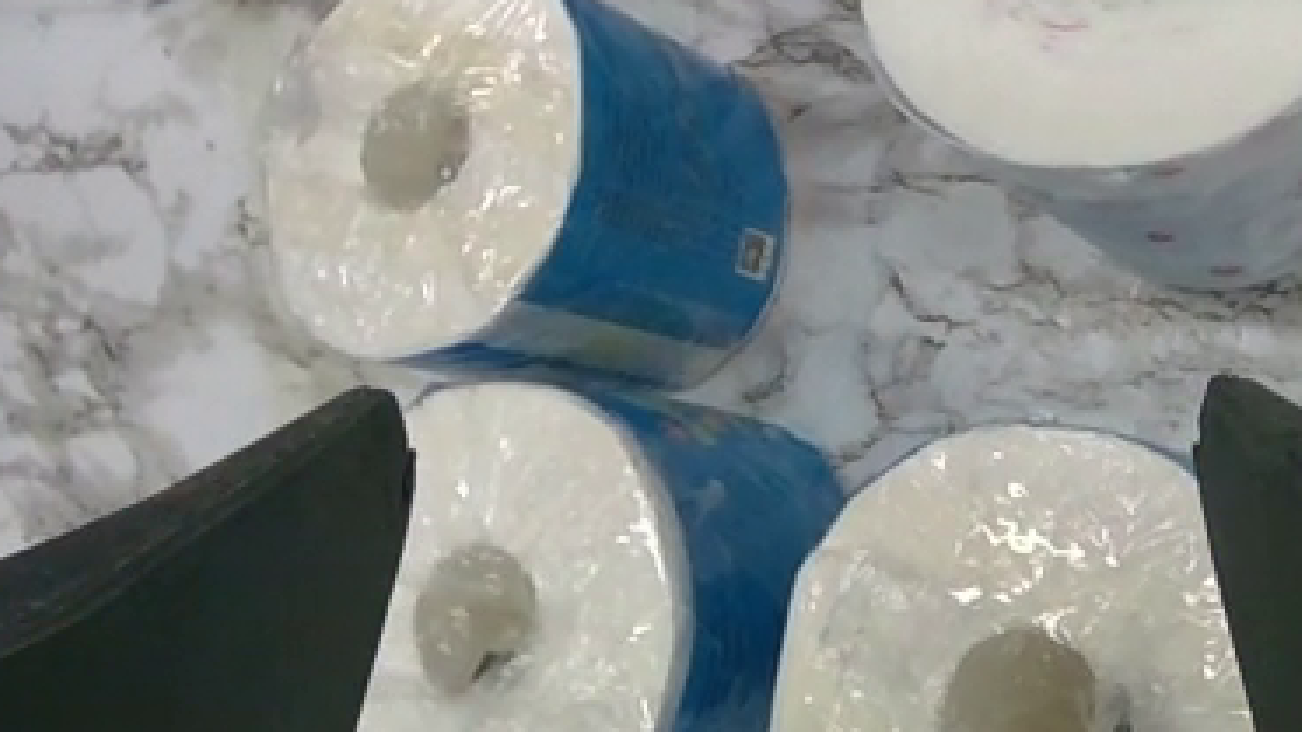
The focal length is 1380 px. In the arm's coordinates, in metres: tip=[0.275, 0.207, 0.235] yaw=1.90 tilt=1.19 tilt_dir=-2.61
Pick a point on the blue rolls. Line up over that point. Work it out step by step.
Blue rolls: pixel (600, 211)
Where the gripper would land: (1107, 498)
Offset right in the picture: about -0.124 m
Offset up in the picture: about 0.074 m
Picture right, in the arm's axes = (cos(yaw), sin(yaw)) = (cos(1.90), sin(1.90)) = (-0.323, 0.946)
Picture up, in the arm's axes = (-sin(yaw), cos(yaw)) = (-0.946, -0.323)
Move = offset right * picture right + offset up * picture up = -0.124 * (-0.323, 0.946) + 0.074 * (-0.946, -0.323) = (-0.030, -0.141) m
Goal = tip + move = (0.275, 0.207) + (-0.030, -0.141) = (0.245, 0.066) m
Length of the move = sqrt((-0.030)^2 + (-0.141)^2) = 0.144 m
Lined up before the move (within 0.02 m)? 0.144 >= 0.02, so no
